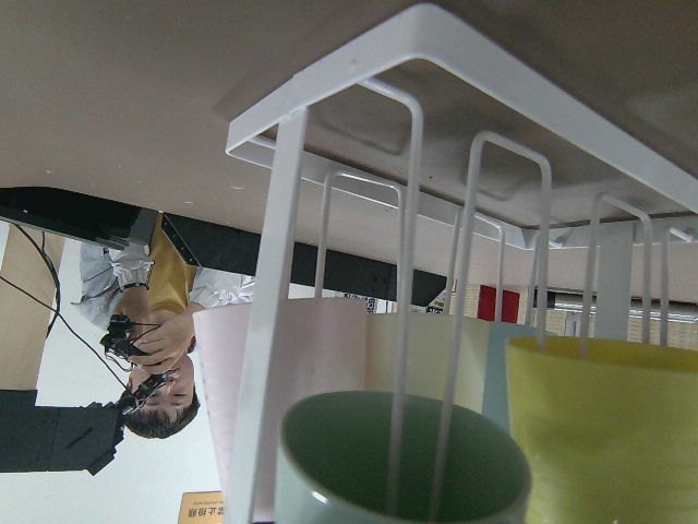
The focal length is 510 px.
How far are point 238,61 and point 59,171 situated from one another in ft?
0.909

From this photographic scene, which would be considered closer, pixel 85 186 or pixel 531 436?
pixel 531 436

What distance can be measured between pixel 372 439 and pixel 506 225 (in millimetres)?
203

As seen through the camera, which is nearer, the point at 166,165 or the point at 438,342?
the point at 438,342

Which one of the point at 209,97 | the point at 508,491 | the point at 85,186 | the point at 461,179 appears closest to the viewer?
the point at 508,491

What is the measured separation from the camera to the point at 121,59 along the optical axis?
0.594ft

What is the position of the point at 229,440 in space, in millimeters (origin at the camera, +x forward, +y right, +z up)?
(190, -45, -66)

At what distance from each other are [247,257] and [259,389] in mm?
408

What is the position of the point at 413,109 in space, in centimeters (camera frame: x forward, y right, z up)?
(15.6, 2.0, 4.8)

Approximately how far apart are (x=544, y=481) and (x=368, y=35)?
0.150m

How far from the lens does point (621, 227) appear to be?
29.6 centimetres

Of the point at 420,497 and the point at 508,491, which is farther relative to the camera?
the point at 420,497

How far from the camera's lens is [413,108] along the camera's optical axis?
0.156 m

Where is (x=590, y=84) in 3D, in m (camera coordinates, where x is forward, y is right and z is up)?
(0.153, 0.073, 0.054)

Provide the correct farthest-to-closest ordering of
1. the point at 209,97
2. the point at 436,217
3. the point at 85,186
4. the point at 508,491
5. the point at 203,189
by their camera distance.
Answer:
the point at 85,186 → the point at 203,189 → the point at 436,217 → the point at 209,97 → the point at 508,491

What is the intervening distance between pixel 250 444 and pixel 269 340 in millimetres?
33

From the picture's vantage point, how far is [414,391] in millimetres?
225

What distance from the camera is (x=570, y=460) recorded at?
0.526 ft

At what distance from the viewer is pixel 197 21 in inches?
5.87

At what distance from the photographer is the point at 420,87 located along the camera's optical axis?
17.1 cm

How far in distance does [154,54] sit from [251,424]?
128 millimetres

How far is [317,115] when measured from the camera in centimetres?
20.6

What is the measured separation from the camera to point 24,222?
471 millimetres
